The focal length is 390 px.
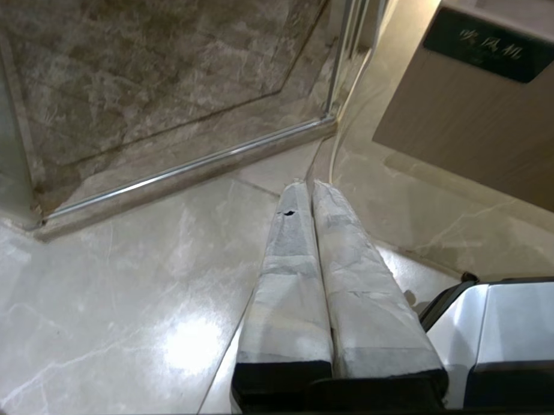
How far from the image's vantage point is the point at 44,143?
2.284 feet

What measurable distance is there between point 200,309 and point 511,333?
17.47 inches

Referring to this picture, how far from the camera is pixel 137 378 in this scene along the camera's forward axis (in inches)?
23.84

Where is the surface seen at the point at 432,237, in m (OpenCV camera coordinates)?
(0.281, 0.054, 0.711)

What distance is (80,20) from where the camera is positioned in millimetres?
768

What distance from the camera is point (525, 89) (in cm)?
33.5

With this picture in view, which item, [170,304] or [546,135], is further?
[170,304]

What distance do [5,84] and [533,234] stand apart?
39.58 inches

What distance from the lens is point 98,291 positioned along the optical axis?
2.113ft

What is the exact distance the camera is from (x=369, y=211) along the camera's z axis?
72.7cm

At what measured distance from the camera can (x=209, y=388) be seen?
607 millimetres

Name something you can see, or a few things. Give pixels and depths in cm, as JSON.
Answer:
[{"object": "black label", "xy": [491, 44], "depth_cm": 30.5}]

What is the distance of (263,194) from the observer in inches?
28.46

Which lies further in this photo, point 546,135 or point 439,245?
point 439,245

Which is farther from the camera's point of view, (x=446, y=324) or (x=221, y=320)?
(x=221, y=320)

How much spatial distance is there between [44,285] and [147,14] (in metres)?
0.551

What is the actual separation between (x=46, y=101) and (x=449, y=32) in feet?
2.298

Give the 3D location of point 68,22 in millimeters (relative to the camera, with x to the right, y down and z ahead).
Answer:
(-416, -368, 767)
